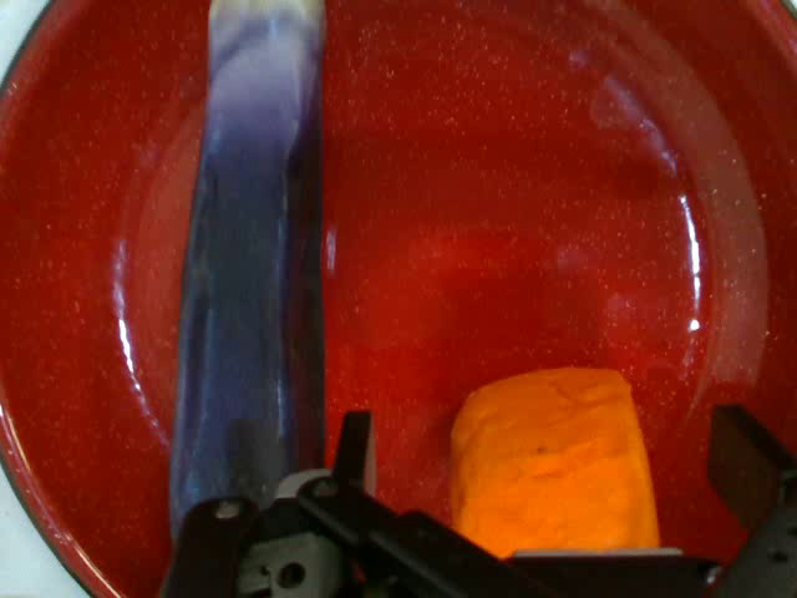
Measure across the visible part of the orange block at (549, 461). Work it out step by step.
Real span ≈ 4.7 cm
Opposite edges: (451, 468), (647, 455)
Span in the image = √((647 - 451)² + (468 - 455)²) = 196 px
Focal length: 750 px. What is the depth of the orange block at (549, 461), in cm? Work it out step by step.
Distance from the camera = focal length × real span / span in the image = 750 × 4.7 / 196 = 18.0 cm
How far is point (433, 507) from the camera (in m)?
0.238
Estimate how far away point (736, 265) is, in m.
0.219
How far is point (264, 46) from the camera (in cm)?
19.6
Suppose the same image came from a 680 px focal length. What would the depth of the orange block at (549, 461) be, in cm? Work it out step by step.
Distance from the camera = focal length × real span / span in the image = 680 × 4.7 / 196 = 16.3 cm
